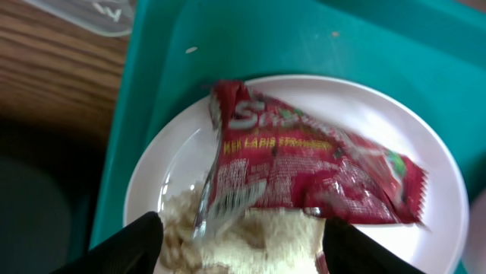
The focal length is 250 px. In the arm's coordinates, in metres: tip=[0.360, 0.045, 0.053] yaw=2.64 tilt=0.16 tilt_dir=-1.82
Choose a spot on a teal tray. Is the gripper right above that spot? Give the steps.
Teal tray: at (404, 46)
Going straight down, the gripper lands at: (243, 200)
Offset right in the image ≈ 0.079 m
Offset up in the image ≈ 0.068 m
Image right, in the arm's axes = (cos(yaw), sin(yaw)) = (cos(2.64), sin(2.64)) = (-0.877, 0.481)
Image up, in the arm's axes = (-sin(yaw), cos(yaw)) = (-0.481, -0.877)
Move = offset right · image right + offset up · image up = 0.079 · (-0.877, 0.481) + 0.068 · (-0.481, -0.877) = (-0.102, -0.022) m
Target = tip + move = (0.360, 0.045) + (-0.102, -0.022) = (0.258, 0.023) m
Distance to move = √((-0.102)² + (-0.022)²) = 0.104 m
Lined up (within 0.02 m)? 0.104 ≥ 0.02, so no
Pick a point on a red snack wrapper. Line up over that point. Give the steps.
Red snack wrapper: at (294, 163)
Going straight down, the gripper lands at: (243, 200)
Offset right in the image ≈ 0.025 m
Offset up in the image ≈ 0.013 m
Image right, in the arm's axes = (cos(yaw), sin(yaw)) = (cos(2.64), sin(2.64)) = (-0.877, 0.481)
Image up, in the arm's axes = (-sin(yaw), cos(yaw)) = (-0.481, -0.877)
Move = offset right · image right + offset up · image up = 0.025 · (-0.877, 0.481) + 0.013 · (-0.481, -0.877) = (-0.028, 0.001) m
Target = tip + move = (0.360, 0.045) + (-0.028, 0.001) = (0.332, 0.046) m
Distance to move = √((-0.028)² + 0.001²) = 0.028 m
Already lined up (within 0.02 m)? 0.028 ≥ 0.02, so no
